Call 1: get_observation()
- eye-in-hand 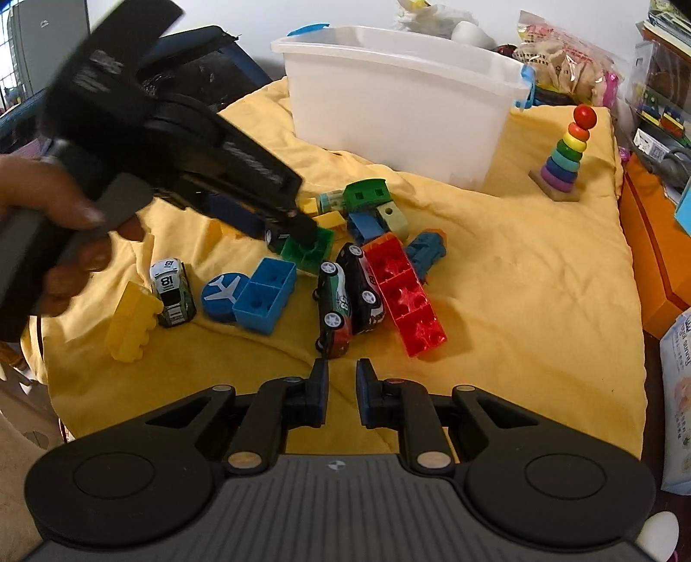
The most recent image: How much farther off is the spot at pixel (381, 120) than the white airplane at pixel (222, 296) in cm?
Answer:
8.5 centimeters.
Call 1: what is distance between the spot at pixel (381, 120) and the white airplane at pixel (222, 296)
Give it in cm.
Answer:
22.7 centimeters.
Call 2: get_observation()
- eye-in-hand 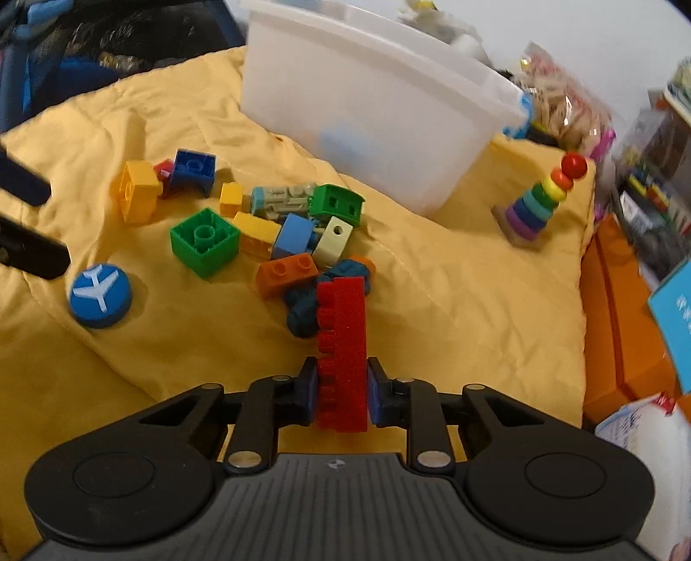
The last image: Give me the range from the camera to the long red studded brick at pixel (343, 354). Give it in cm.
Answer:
12.6 centimeters.
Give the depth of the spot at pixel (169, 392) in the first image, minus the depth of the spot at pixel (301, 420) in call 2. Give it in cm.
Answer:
7.5 centimeters.
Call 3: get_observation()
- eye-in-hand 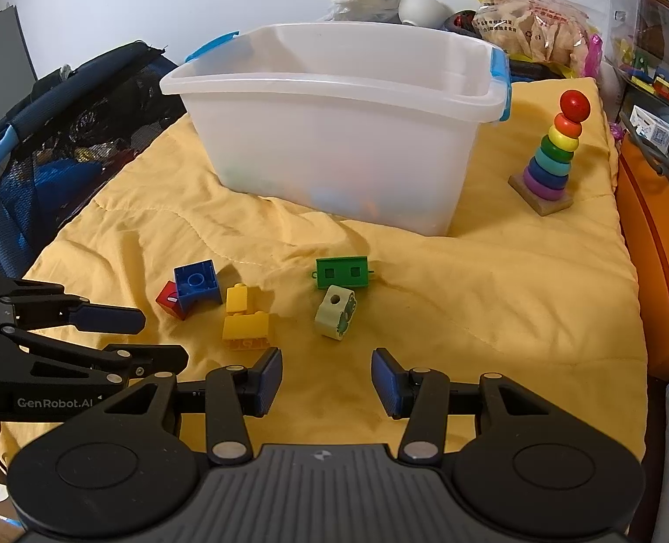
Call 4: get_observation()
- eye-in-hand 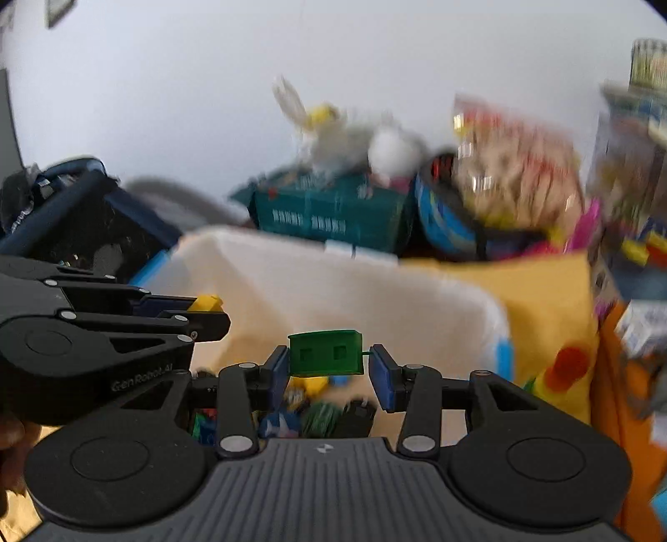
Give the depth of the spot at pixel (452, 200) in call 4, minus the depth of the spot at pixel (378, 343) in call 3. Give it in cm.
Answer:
20.0 centimeters.
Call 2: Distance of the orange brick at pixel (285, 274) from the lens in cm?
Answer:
17.1 centimeters.
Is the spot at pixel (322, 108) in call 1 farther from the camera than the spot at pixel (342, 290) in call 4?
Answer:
Yes.
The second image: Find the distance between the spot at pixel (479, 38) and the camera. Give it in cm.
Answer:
46.4 centimeters.
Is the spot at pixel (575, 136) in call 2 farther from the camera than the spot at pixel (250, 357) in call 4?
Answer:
Yes.
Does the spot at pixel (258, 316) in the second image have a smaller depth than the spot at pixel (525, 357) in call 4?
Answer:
Yes.
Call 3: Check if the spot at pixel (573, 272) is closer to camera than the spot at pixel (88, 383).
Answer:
No.
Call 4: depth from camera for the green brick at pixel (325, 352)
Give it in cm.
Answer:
13.2 centimeters.
